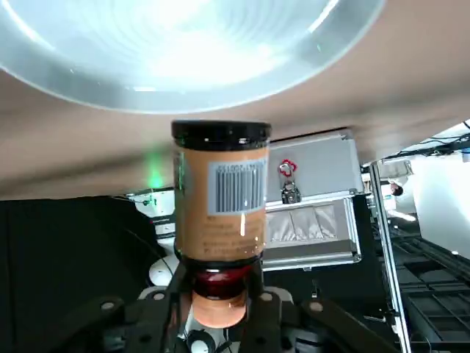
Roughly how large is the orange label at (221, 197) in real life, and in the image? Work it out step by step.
True span ≈ 4.4 cm
Endpoints: (221, 151), (221, 260)
Span in pixels = 260 - 151 = 109 px
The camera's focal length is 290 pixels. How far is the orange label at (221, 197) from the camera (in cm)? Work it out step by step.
Distance = focal length · true span / span in pixels = 290 · 4.4 / 109 = 11.7 cm
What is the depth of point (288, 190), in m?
0.503
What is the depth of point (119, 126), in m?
0.311
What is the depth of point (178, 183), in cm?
11.7
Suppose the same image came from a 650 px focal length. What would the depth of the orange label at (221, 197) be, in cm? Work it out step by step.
Distance = focal length · true span / span in pixels = 650 · 4.4 / 109 = 26.2 cm
